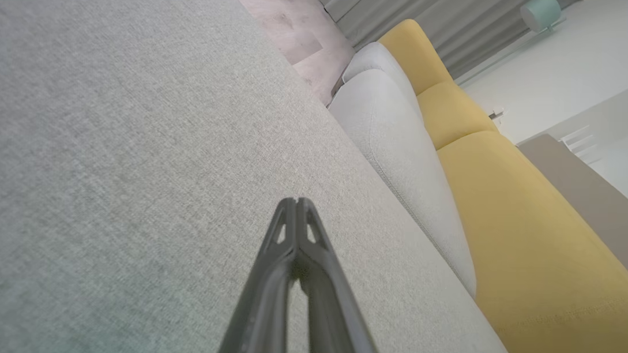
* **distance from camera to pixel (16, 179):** 8.6 centimetres
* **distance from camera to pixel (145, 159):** 12.9 centimetres
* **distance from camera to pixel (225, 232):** 14.4 centimetres
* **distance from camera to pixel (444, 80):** 260.2 centimetres
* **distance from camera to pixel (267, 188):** 18.8 centimetres
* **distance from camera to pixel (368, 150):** 63.7 centimetres
